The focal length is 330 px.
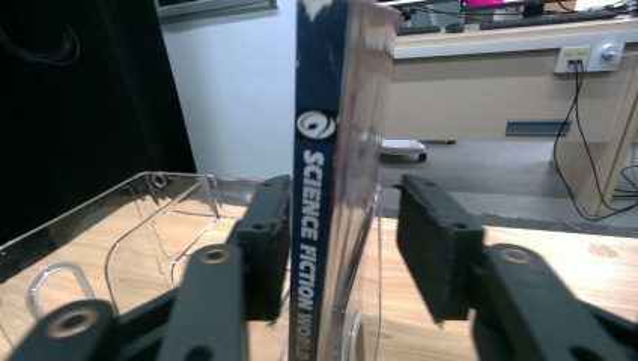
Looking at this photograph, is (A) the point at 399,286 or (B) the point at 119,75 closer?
(A) the point at 399,286

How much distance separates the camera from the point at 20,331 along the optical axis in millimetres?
233

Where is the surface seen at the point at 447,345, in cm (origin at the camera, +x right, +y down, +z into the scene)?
(11.0, 13.9, 27.5)

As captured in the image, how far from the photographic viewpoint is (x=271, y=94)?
159.8 cm

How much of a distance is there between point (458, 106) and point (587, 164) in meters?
0.568

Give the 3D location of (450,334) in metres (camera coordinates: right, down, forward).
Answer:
(0.116, 0.134, 0.283)

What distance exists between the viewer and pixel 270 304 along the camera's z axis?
0.080 metres

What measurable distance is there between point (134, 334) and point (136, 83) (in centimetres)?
153.3

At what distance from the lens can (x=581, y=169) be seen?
1.328m

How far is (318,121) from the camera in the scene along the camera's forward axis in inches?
2.38

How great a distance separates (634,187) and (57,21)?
2411 millimetres

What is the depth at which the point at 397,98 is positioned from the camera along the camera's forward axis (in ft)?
4.512

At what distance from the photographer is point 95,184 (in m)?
1.468

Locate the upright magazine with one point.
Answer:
(331, 187)

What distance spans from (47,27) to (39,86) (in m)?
0.217

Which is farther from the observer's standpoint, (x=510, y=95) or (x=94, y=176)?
(x=94, y=176)

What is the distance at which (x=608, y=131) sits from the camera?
117.4cm

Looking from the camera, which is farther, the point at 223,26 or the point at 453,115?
the point at 223,26
